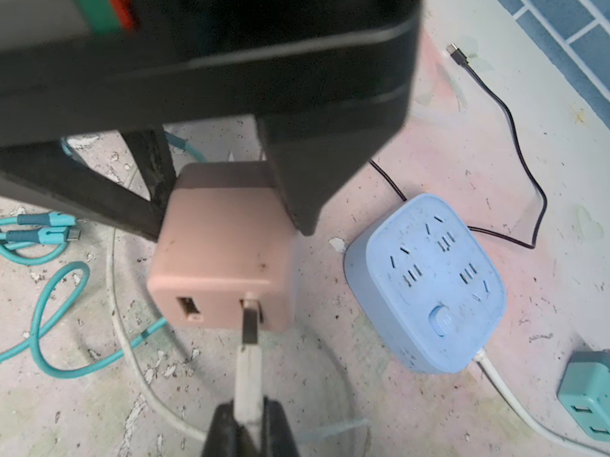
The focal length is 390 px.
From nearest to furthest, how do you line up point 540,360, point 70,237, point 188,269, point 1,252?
point 188,269
point 1,252
point 70,237
point 540,360

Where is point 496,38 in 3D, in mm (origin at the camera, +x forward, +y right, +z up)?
(483, 216, 208)

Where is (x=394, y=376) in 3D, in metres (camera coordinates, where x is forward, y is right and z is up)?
(0.283, 0.056, -0.091)

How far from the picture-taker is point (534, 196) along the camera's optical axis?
420 mm

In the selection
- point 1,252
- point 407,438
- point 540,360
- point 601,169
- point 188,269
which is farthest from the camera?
point 601,169

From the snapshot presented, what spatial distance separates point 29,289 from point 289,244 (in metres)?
0.171

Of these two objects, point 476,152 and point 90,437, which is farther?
point 476,152

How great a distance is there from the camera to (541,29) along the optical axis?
52.6 centimetres

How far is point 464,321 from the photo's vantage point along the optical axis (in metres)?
0.284

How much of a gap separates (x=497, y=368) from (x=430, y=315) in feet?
0.305

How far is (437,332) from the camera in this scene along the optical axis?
10.69 inches

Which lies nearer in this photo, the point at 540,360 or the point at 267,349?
the point at 267,349

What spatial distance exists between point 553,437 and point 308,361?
0.197 metres

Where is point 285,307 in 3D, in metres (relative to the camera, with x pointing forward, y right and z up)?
(0.104, -0.006, -0.019)

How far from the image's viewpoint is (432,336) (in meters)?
0.269

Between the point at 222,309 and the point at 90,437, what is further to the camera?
the point at 90,437

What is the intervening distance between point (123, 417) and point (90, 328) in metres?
0.047

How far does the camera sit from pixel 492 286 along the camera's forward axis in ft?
1.009

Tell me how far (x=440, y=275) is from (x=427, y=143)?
0.134 m

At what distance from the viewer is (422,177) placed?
358 millimetres

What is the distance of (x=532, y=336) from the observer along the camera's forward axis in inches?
14.00

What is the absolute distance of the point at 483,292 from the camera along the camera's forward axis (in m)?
0.301

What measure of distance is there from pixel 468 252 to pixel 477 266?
0.033 ft
